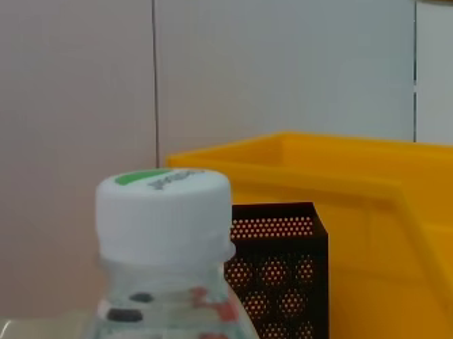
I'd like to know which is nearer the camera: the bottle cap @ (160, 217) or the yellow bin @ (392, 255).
bottle cap
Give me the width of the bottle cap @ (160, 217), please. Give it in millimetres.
31
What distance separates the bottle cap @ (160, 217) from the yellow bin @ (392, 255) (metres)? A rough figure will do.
0.31
